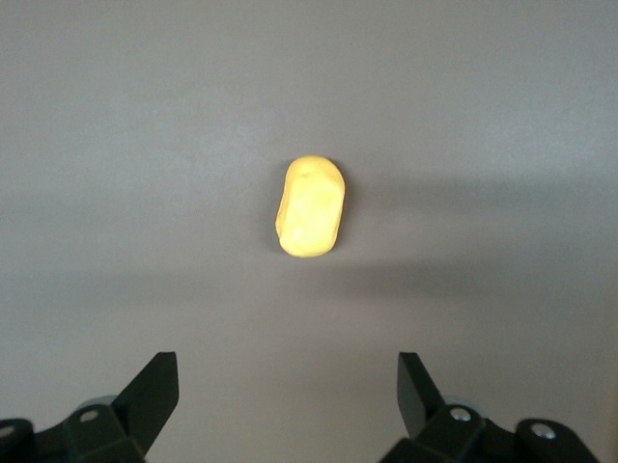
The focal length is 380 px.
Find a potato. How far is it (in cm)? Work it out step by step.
Position in the image: (309, 206)
Edges: (300, 257), (322, 157)
Size in pixels = sqrt((322 - 300)^2 + (257 - 157)^2) = 102 px
Physical size: about 8.9 cm
Depth = focal length * physical size / size in pixels = 380 * 8.9 / 102 = 33.2 cm
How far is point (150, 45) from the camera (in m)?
0.348
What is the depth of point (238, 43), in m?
0.346
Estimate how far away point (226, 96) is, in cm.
35.3
